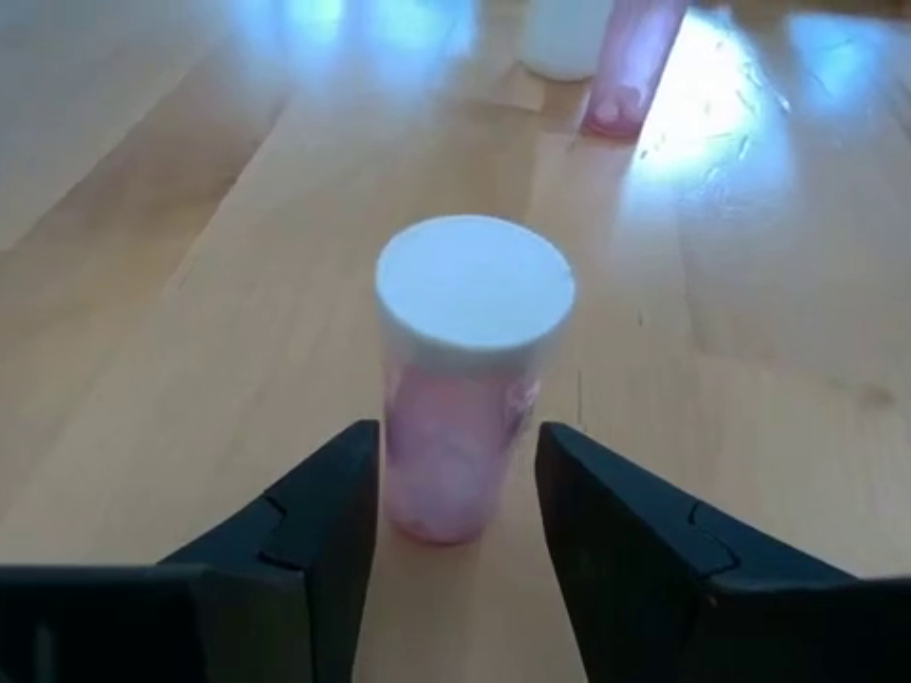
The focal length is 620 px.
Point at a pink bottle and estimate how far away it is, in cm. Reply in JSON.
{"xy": [642, 27], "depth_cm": 20.0}
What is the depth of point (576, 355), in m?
0.15
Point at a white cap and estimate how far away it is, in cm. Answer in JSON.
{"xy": [473, 277], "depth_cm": 8.5}
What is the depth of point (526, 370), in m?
0.08
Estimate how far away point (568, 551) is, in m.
0.09
